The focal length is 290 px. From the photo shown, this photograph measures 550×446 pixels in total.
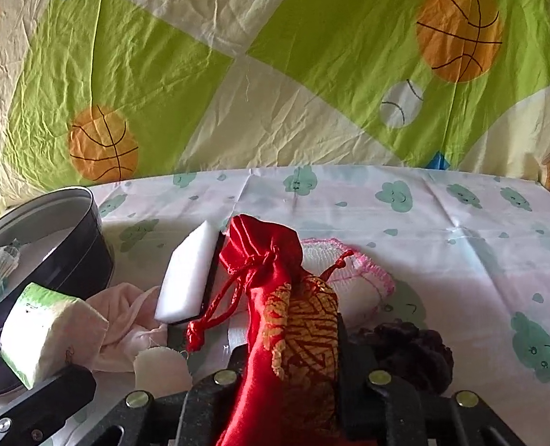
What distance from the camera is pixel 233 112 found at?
38.6cm

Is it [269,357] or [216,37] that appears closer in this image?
[269,357]

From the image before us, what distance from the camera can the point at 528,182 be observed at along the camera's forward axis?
0.334 m

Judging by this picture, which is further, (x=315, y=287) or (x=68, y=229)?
(x=68, y=229)

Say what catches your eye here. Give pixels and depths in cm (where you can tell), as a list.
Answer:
- dark scrunchie (414,352): 12.3 cm
- cloud-print sheet (485,252): 21.9 cm
- pink cloth (125,319): 17.9 cm
- tissue pack (45,333)
- white sponge block (189,281): 15.4 cm

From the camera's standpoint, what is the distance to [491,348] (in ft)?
0.454

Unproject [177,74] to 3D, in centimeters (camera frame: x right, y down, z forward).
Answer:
(-13.3, -20.1, 33.9)

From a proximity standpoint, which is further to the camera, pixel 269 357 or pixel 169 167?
pixel 169 167

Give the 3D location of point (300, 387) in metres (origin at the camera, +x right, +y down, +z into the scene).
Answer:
(0.007, 0.048, 0.076)

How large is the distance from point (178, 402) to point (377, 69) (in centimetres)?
39.7

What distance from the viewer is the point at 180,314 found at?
0.153m

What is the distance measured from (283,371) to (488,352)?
0.154 metres

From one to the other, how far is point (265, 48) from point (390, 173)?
234 mm

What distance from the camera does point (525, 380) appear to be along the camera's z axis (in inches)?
4.34

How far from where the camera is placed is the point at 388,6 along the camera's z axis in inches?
10.85

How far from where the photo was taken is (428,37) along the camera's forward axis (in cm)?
28.3

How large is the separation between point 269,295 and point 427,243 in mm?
198

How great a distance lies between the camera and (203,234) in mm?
165
